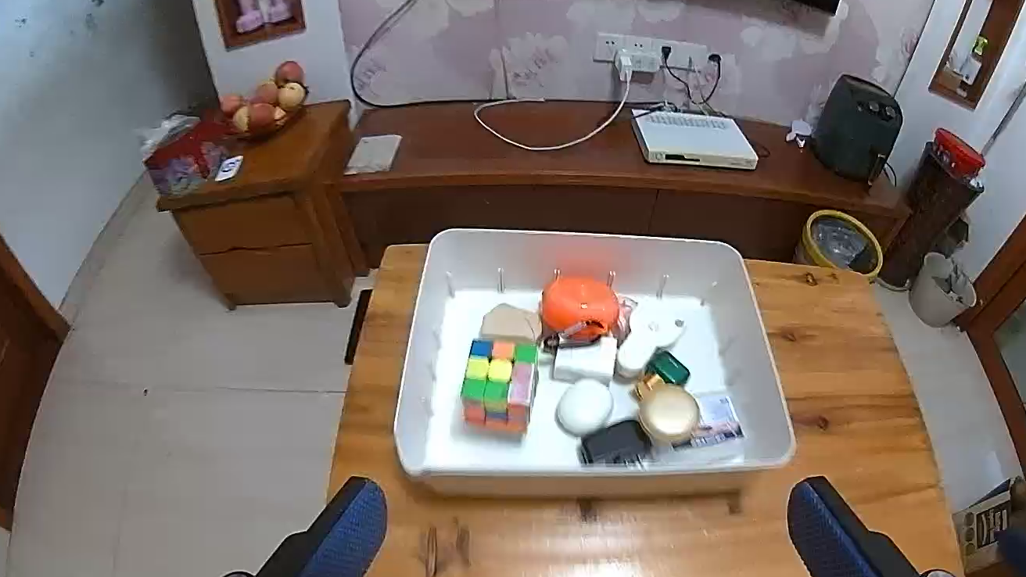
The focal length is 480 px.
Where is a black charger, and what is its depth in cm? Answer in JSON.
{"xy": [615, 445], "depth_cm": 40.3}
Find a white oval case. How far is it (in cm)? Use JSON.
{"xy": [583, 408], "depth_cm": 42.5}
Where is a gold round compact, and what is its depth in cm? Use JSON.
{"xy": [668, 412], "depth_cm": 39.7}
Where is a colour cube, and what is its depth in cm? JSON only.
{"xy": [500, 382], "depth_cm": 36.3}
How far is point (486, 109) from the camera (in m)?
1.277
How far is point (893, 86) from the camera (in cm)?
124.7
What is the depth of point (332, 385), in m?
1.135
